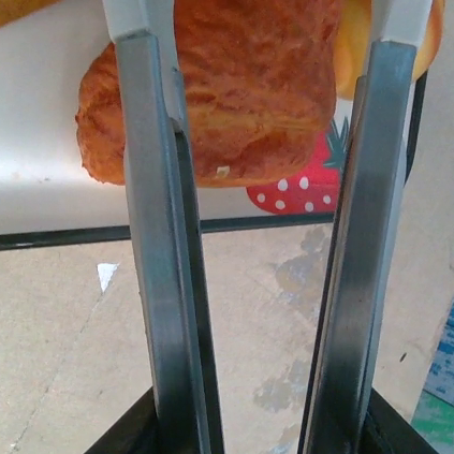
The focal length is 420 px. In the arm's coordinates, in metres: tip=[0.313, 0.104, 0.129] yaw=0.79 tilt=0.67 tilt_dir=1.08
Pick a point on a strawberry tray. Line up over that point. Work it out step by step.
Strawberry tray: pixel (9, 161)
Where the gripper would land: (260, 398)
Error right in the picture ~ -0.028 m
Error up in the picture ~ 0.048 m
Picture right, in the arm's axes = (cos(yaw), sin(yaw)) = (cos(0.79), sin(0.79)) = (0.704, 0.710)
Picture up, in the arm's axes = (-sin(yaw), cos(yaw)) = (-0.710, 0.704)
Move = error right * picture right + error up * picture up = -0.028 * (0.704, 0.710) + 0.048 * (-0.710, 0.704) = (-0.054, 0.014) m
Target = tip + move = (0.313, 0.104) + (-0.054, 0.014) = (0.259, 0.118) m
Distance to move = sqrt((-0.054)**2 + 0.014**2) = 0.056 m
Lined up before the move (within 0.02 m)? 0.056 >= 0.02, so no
